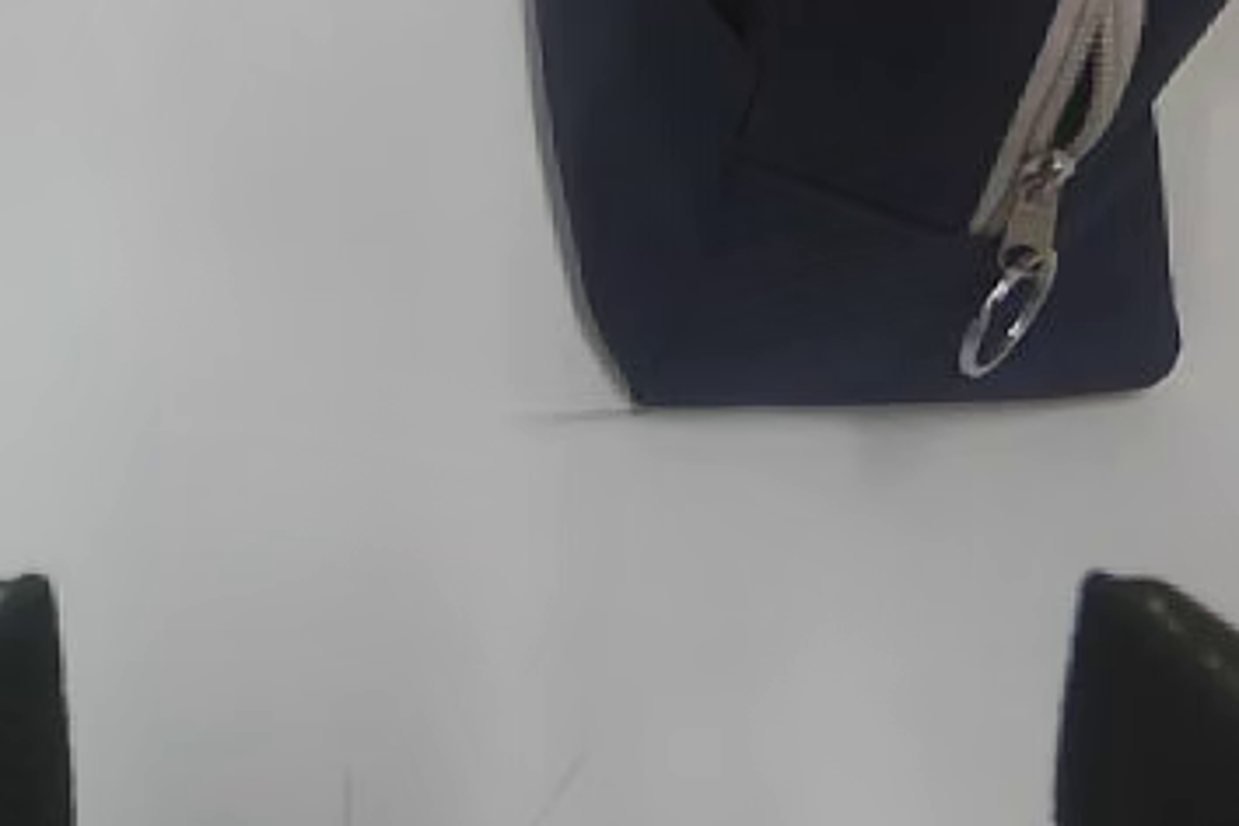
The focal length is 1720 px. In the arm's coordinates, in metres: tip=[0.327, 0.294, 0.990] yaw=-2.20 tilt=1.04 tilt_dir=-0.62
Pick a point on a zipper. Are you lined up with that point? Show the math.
Zipper: at (1093, 43)
Spot straight below the gripper: below the image
Gap right in the image ≈ 0.100 m
Gap up in the image ≈ 0.173 m
Image right, in the arm's axes = (cos(yaw), sin(yaw)) = (cos(-2.20), sin(-2.20)) = (-0.589, -0.808)
Image up, in the arm's axes = (-sin(yaw), cos(yaw)) = (0.808, -0.589)
Move = gap right * image right + gap up * image up = 0.100 * (-0.589, -0.808) + 0.173 * (0.808, -0.589) = (0.081, -0.183) m
New position = tip + move = (0.327, 0.294) + (0.081, -0.183) = (0.408, 0.111) m
Distance to move = sqrt(0.081^2 + (-0.183)^2) = 0.200 m
Lined up (within 0.02 m)? 0.200 >= 0.02, so no
